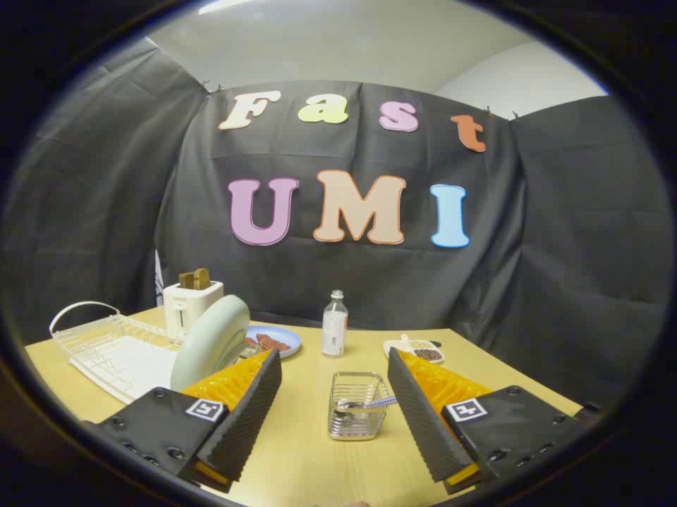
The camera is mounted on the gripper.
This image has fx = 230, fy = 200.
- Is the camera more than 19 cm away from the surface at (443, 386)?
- No
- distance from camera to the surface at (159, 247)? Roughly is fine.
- 78 cm
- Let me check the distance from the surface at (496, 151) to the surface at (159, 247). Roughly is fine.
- 165 cm
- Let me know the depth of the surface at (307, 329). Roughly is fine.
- 72 cm
